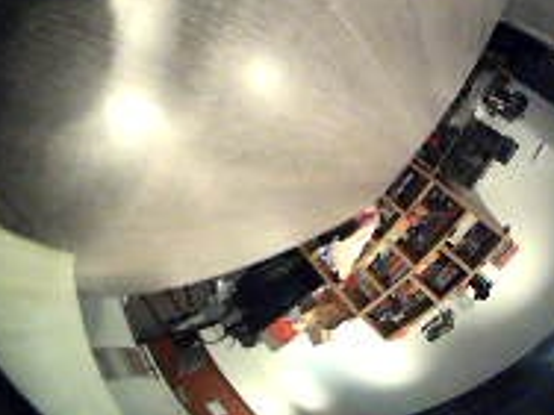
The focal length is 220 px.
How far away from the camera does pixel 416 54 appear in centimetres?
16.2

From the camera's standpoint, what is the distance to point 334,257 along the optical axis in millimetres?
1414

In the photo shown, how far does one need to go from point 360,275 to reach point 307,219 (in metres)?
2.27

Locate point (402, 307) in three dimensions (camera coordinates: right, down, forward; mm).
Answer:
(1136, 1072, 2007)

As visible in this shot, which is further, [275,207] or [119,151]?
[275,207]

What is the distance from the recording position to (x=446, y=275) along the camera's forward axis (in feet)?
5.40

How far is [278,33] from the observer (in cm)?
8.6

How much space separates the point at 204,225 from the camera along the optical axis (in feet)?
0.62

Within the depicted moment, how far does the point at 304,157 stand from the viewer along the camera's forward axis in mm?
191

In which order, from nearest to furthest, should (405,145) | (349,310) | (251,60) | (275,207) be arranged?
1. (251,60)
2. (275,207)
3. (405,145)
4. (349,310)

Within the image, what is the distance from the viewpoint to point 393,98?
0.20 meters

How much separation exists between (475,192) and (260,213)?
7.154 feet

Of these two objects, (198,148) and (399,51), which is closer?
(198,148)

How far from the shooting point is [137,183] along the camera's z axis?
0.12m

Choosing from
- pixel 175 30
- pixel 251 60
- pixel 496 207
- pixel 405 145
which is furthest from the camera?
pixel 496 207

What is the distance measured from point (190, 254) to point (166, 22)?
19.4cm

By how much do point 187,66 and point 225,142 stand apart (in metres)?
0.05

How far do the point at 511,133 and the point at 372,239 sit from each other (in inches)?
63.90

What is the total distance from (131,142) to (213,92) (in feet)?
0.16

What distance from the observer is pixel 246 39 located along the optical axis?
8.2 cm

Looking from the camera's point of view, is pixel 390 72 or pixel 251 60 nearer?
pixel 251 60

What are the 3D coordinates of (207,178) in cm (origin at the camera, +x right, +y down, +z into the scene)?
(-4.6, -1.7, 14.7)

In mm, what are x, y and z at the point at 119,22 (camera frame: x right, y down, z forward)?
(-63, -59, 53)
